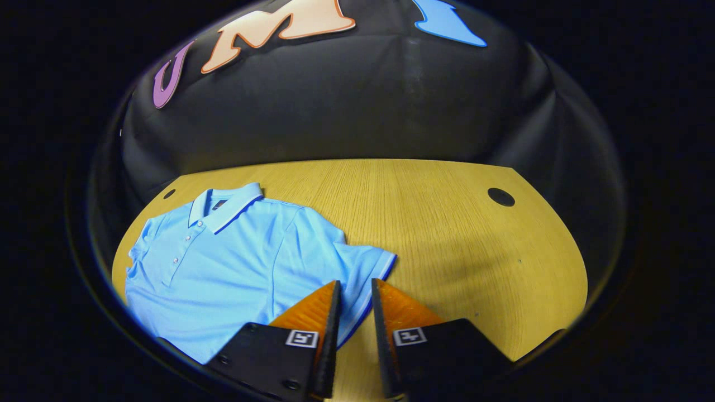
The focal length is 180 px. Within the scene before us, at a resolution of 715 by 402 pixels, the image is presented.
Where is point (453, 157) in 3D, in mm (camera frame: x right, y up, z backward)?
(221, 128, -357)

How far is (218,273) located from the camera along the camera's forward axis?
0.474 ft

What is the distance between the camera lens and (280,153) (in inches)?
14.44

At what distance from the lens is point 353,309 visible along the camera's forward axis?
12.3 cm

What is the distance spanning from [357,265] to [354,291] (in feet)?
0.10

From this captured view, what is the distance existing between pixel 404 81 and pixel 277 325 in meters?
0.40

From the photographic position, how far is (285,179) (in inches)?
12.47

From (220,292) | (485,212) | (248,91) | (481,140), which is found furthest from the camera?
(481,140)

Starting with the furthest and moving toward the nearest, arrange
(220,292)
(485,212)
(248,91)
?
1. (248,91)
2. (485,212)
3. (220,292)

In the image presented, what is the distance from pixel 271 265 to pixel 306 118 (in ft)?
1.00

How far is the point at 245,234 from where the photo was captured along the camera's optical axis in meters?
0.20

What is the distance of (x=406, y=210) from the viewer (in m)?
0.23

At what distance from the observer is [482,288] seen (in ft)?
0.42

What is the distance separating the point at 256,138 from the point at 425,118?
1.212ft

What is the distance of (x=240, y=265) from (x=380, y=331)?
0.17 m

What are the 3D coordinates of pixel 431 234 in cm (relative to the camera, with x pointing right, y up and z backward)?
(8.7, -3.8, -19.6)

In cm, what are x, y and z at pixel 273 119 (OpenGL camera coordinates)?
(-17.7, 20.6, -30.2)

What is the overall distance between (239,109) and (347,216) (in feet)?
1.18

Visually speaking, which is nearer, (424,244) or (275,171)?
(424,244)

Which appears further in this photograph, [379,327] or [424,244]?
[424,244]

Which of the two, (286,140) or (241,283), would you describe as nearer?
(241,283)

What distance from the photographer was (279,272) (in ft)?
0.53

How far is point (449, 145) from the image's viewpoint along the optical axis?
337 millimetres
